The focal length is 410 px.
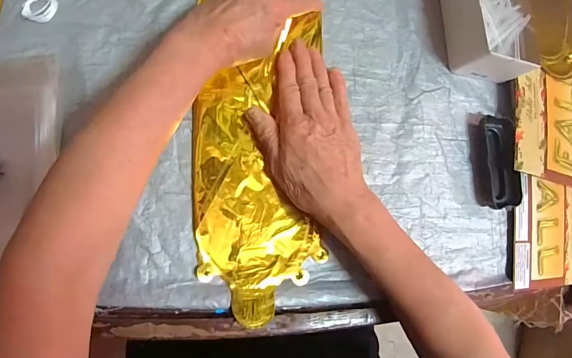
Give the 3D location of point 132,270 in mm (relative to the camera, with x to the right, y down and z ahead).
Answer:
(-139, 84, 345)

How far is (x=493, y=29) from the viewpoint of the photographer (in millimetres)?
395

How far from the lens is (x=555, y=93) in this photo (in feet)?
1.493

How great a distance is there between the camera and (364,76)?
1.400 ft

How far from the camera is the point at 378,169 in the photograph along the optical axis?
16.53 inches

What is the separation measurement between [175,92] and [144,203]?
0.110 meters

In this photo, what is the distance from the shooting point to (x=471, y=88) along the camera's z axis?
463 mm

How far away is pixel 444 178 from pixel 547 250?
0.198 meters

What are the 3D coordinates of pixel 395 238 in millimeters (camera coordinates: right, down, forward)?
(97, 51, 347)

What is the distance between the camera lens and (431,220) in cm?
42.9

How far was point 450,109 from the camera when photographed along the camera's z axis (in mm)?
451

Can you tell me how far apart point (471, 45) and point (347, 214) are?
0.293 m

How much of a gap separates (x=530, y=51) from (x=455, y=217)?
233 millimetres

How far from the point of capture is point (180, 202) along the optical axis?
36.8 centimetres

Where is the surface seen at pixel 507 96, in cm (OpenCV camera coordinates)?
(29.2, -10.9, 46.9)

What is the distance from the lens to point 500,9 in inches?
15.95
